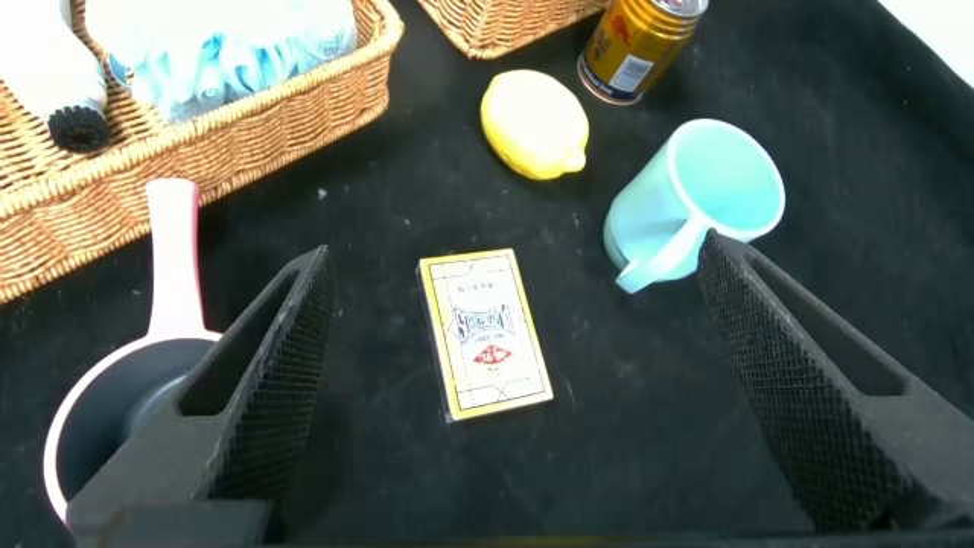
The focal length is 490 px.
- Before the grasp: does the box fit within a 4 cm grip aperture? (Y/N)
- N
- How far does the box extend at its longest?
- Probably 9.6 cm.
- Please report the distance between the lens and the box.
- The box sits about 29.1 cm away.
